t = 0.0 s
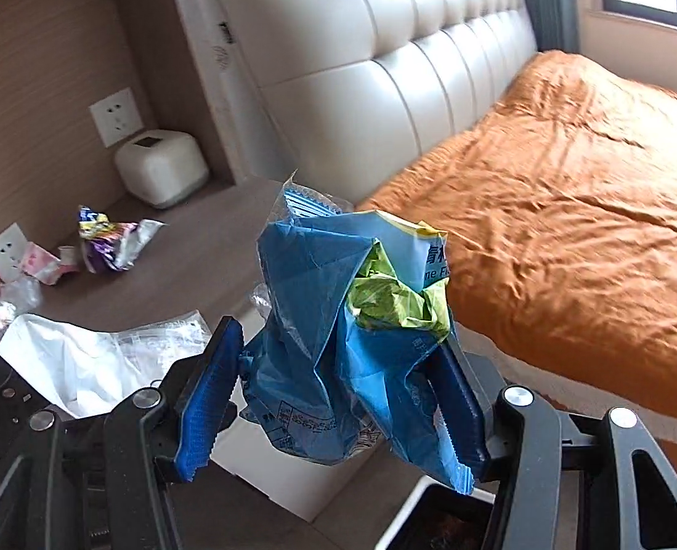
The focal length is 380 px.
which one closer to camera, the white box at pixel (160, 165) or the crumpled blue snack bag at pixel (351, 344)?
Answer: the crumpled blue snack bag
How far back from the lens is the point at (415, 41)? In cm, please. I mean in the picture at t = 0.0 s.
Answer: 84.4 cm
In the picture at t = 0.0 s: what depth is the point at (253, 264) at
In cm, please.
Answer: 40.2 cm
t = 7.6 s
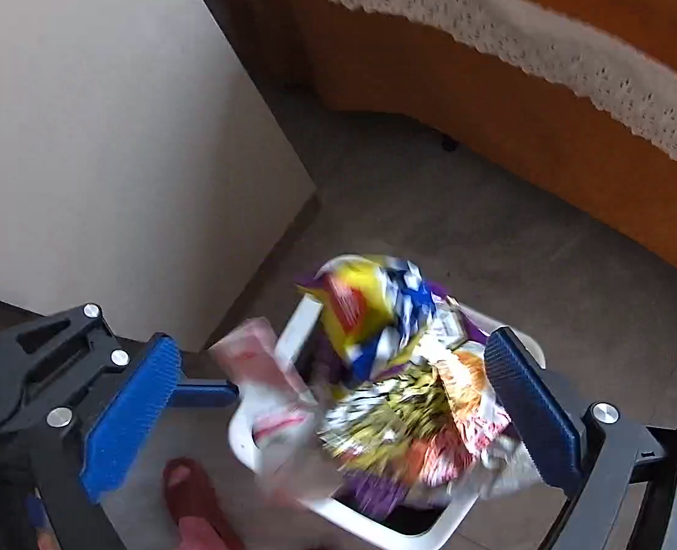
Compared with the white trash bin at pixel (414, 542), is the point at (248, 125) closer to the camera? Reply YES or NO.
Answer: NO
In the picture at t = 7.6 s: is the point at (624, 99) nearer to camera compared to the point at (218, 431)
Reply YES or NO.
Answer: YES
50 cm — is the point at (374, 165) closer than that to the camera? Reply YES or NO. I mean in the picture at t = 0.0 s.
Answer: NO
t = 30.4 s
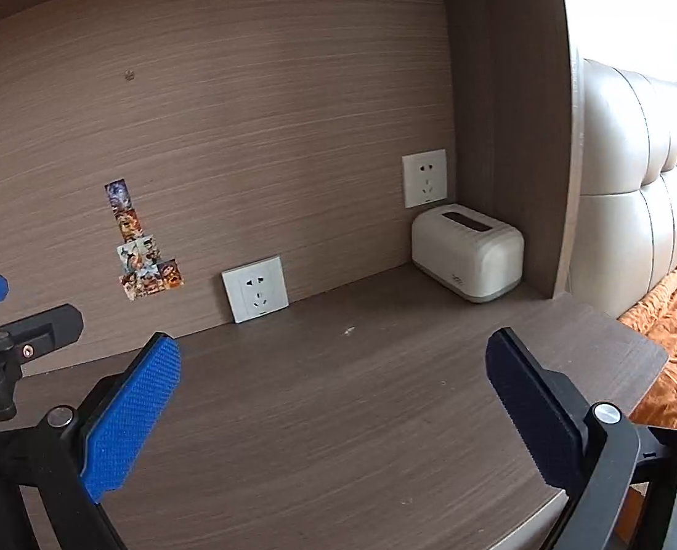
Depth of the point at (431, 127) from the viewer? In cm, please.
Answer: 55.1 cm
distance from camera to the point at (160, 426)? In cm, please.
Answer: 37.2 cm
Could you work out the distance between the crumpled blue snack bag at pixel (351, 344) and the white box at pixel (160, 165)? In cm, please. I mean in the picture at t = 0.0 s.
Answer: 51.2 cm
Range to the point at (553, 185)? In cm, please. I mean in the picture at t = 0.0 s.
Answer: 82.1 cm
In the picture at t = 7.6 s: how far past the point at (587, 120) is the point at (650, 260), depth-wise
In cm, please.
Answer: 20.5 cm
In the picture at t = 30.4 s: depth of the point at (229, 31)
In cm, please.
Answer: 37.6 cm
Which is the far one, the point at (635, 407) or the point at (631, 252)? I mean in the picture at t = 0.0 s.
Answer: the point at (631, 252)
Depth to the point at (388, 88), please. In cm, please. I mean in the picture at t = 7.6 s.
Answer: 47.6 cm
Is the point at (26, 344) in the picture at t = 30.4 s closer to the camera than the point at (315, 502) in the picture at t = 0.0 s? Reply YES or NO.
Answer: YES
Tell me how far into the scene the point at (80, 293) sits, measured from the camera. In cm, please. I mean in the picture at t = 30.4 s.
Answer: 42.9 cm
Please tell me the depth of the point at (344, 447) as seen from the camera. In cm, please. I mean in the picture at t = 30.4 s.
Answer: 34.2 cm
